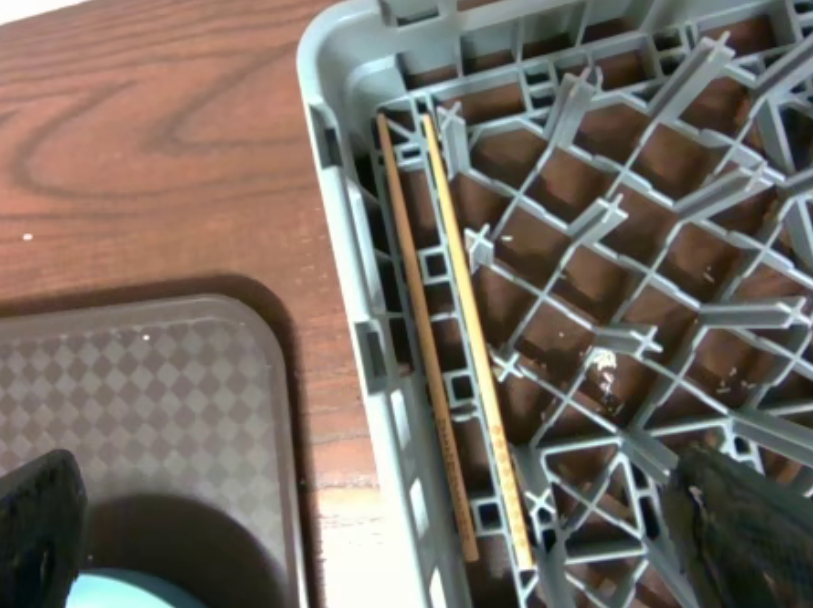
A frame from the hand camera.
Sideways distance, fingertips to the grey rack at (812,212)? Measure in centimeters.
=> Just about 21.8 centimeters right.
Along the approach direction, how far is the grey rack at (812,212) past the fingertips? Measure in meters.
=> Estimated 0.207 meters.
